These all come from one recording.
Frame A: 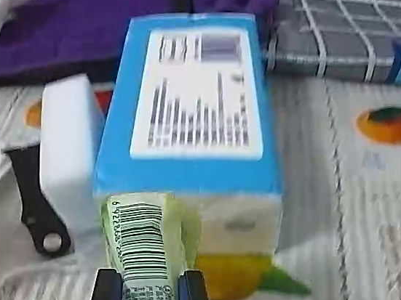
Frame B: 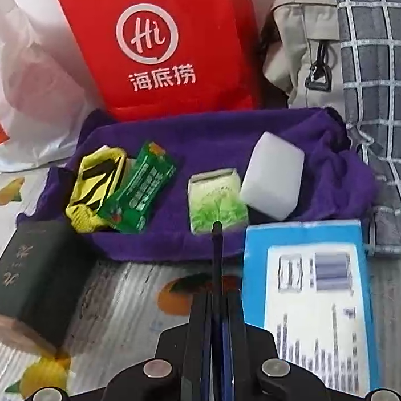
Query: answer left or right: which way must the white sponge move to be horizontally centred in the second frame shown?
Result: Left
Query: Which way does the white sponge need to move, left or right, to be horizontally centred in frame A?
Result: Right
